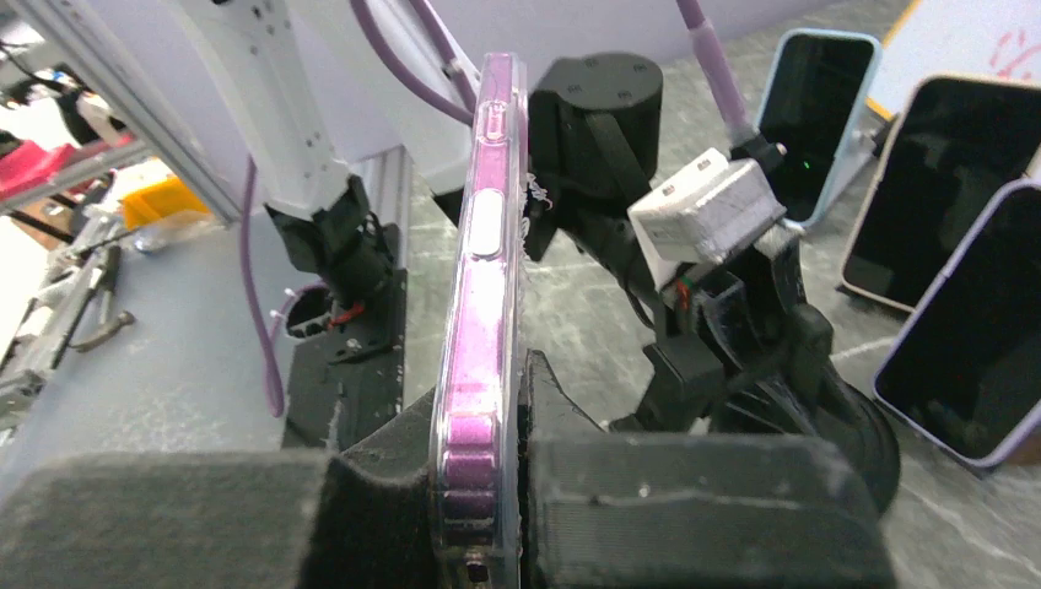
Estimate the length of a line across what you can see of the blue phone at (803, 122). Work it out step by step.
True span ≈ 7.3 cm
Edges: (762, 109), (849, 137)
Span in the image = √((849 − 762)² + (137 − 109)²) = 91 px
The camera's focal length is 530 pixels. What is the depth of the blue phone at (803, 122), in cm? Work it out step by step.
Depth = focal length × true span ÷ span in the image = 530 × 7.3 ÷ 91 = 42.5 cm
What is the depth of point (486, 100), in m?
0.13
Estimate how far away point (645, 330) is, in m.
0.45
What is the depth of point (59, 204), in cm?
142.9
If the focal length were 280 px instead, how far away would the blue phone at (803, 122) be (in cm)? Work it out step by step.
Depth = focal length × true span ÷ span in the image = 280 × 7.3 ÷ 91 = 22.5 cm
